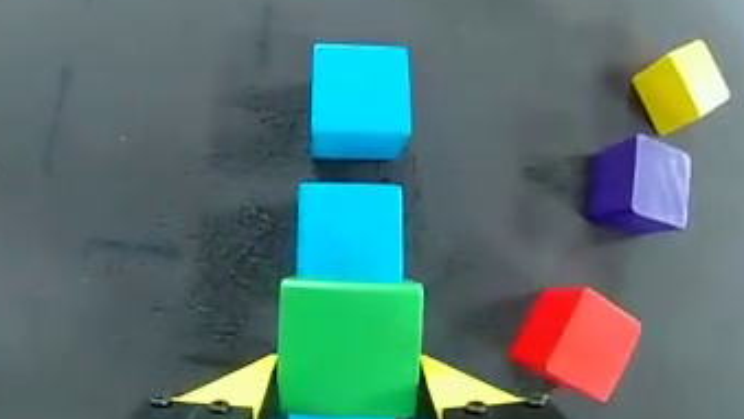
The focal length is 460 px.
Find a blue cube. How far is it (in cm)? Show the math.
Location: (361, 84)
Opposite edges: (312, 102), (409, 102)
Span in the image = 409 - 312 = 97 px
Real span: about 3.0 cm
Distance = focal length * real span / span in the image = 460 * 3.0 / 97 = 14.2 cm
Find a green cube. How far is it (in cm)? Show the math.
Location: (347, 336)
Opposite edges: (277, 346), (420, 349)
Span in the image = sqrt((420 - 277)^2 + (349 - 346)^2) = 143 px
Real span: about 2.9 cm
Distance = focal length * real span / span in the image = 460 * 2.9 / 143 = 9.3 cm
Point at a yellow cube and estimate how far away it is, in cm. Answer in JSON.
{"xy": [683, 88], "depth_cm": 15.4}
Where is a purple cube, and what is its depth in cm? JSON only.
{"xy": [639, 176], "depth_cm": 14.0}
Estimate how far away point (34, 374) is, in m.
0.138
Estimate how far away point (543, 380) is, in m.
0.153
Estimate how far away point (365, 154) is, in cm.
15.7
